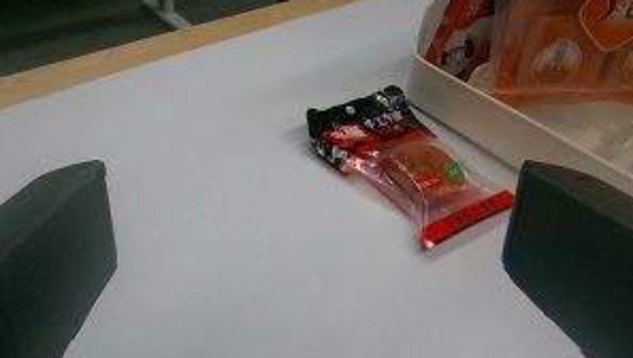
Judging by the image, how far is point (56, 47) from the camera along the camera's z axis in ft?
5.301

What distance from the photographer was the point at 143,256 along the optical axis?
27.8 cm

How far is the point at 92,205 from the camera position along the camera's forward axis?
7.8cm

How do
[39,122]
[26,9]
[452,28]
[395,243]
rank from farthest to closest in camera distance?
[26,9] → [452,28] → [39,122] → [395,243]

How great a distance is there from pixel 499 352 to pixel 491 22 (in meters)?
0.280

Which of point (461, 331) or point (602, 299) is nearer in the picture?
point (602, 299)

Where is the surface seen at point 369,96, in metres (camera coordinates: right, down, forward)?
(0.047, -0.074, 0.429)

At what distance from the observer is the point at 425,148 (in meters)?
0.380

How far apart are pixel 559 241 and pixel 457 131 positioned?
0.363 m

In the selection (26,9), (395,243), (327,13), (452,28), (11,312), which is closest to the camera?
(11,312)

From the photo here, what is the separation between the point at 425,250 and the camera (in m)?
0.324

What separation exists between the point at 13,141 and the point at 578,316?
0.375 metres

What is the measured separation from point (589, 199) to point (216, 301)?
8.78 inches

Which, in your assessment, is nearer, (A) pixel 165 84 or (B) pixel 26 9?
(A) pixel 165 84

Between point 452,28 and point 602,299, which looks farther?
point 452,28

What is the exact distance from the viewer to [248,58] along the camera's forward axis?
0.478 metres

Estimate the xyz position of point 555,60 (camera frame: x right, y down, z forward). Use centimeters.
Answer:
(18.8, -9.3, 38.6)

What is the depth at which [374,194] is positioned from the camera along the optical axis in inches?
14.05

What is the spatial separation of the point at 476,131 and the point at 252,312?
0.850ft

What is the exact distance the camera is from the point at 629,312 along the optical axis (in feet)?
0.232

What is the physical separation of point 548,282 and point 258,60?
431 mm

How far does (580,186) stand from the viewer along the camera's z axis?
83mm

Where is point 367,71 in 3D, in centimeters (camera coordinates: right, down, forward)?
(5.2, -11.2, 49.7)
